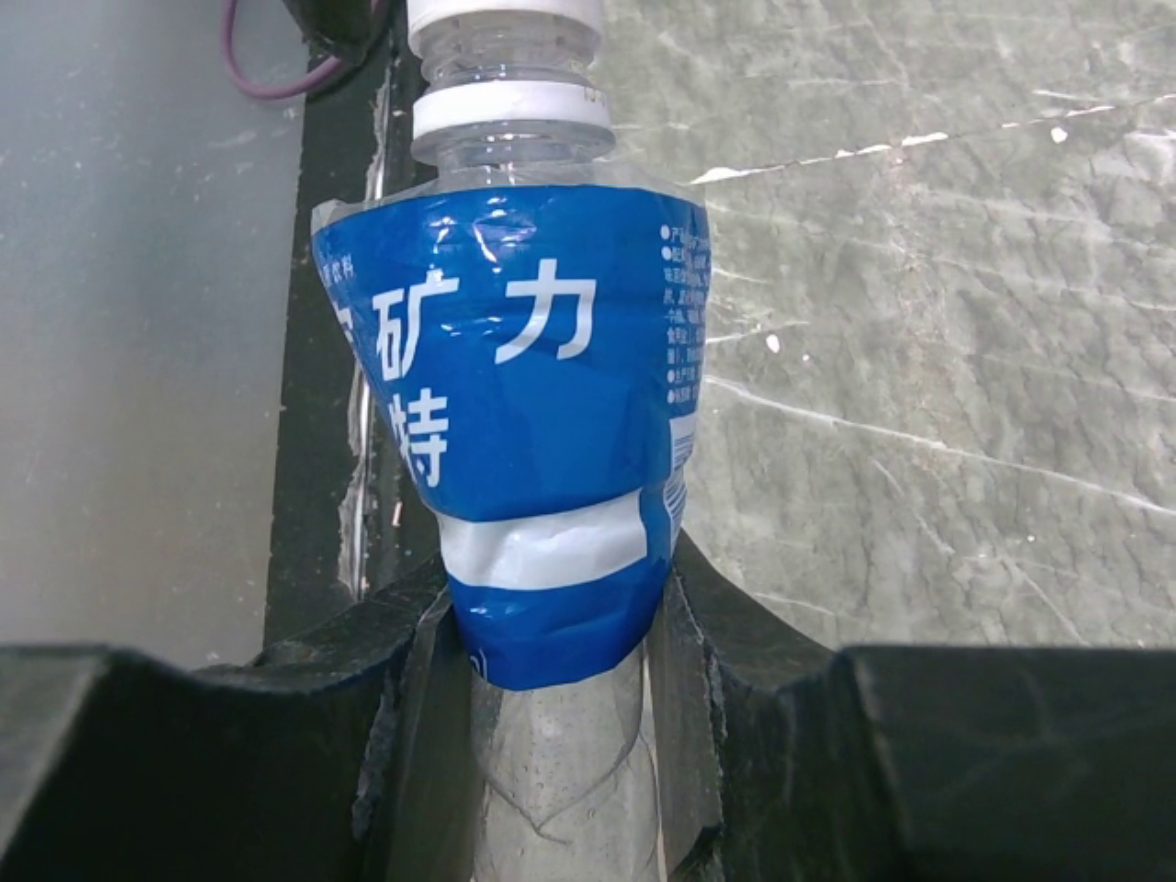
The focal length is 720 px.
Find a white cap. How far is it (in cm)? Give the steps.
Location: (500, 100)
Edges: (414, 112), (605, 101)
Span in pixels = sqrt((605 - 414)^2 + (112 - 101)^2) = 191 px
Real span: about 2.8 cm
Distance = focal length * real span / span in pixels = 720 * 2.8 / 191 = 10.6 cm
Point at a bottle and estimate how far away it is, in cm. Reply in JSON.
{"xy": [520, 298], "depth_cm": 8.7}
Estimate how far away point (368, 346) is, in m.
0.095
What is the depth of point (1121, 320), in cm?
27.2
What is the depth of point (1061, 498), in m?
0.265
